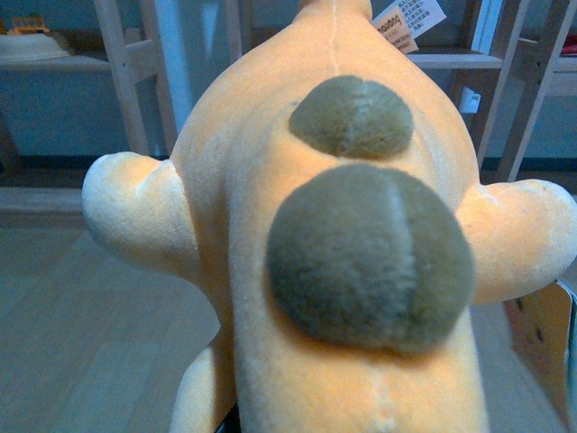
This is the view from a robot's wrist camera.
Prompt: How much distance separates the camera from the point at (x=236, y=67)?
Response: The distance between the lens and the point at (x=236, y=67) is 0.123 m.

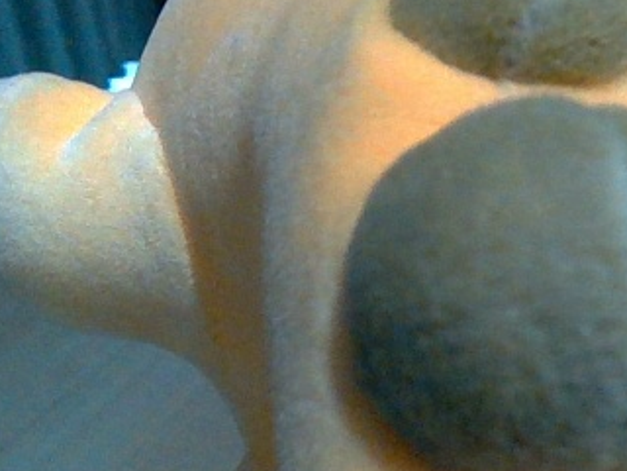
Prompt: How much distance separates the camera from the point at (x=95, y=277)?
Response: The distance between the lens and the point at (x=95, y=277) is 0.115 m.

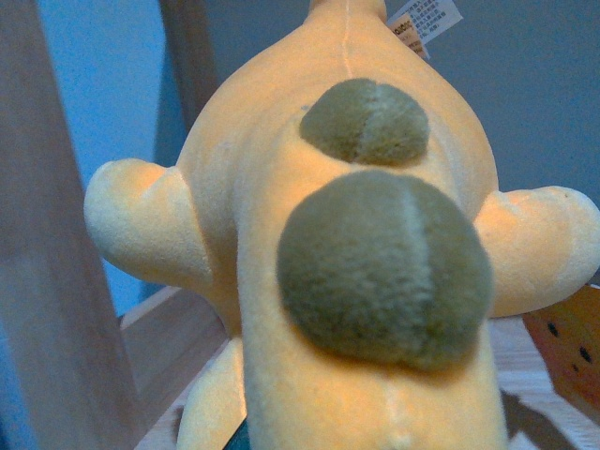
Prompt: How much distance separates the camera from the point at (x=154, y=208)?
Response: The distance between the lens and the point at (x=154, y=208) is 0.110 m.

